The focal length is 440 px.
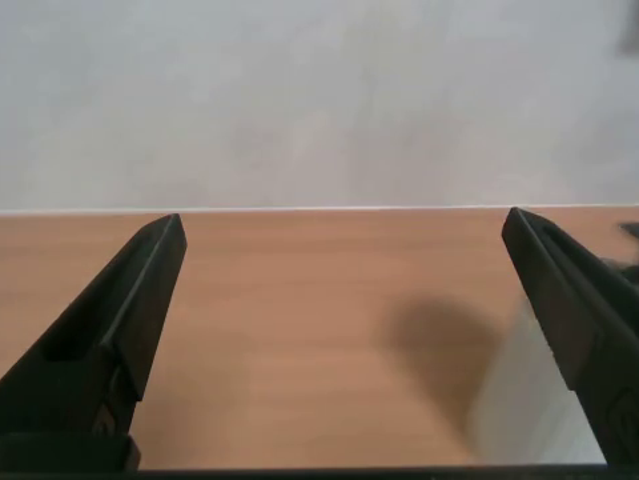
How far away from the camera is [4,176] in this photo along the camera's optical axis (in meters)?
0.734

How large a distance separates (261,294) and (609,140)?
71.9cm

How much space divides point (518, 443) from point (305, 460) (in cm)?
19.9

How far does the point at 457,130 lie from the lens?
2.551 ft

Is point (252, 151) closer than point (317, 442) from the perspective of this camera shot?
No

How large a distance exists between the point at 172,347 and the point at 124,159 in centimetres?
37.7

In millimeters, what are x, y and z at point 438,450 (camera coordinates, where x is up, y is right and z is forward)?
(-218, 123, 444)

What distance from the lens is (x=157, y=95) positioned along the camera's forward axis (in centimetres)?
68.8

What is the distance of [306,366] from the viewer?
0.521 metres

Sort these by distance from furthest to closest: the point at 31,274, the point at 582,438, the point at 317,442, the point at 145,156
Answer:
the point at 145,156 > the point at 31,274 > the point at 317,442 > the point at 582,438

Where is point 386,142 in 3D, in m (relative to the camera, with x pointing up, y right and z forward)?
(0.174, 0.119, 0.779)

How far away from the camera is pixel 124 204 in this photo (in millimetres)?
789

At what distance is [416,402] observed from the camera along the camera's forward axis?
489 mm

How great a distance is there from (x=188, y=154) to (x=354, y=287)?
0.369 m

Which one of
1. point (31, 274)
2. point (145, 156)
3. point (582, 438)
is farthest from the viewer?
point (145, 156)

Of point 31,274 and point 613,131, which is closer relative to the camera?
point 31,274

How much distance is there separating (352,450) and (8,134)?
714mm

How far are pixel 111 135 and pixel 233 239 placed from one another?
0.874 feet

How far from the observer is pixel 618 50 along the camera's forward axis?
72.9cm

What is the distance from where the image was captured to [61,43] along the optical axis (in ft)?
2.069

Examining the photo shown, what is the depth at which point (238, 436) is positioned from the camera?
0.442 metres

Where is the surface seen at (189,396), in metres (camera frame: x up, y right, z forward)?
(-0.175, -0.146, 0.477)

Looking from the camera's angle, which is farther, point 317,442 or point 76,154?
point 76,154
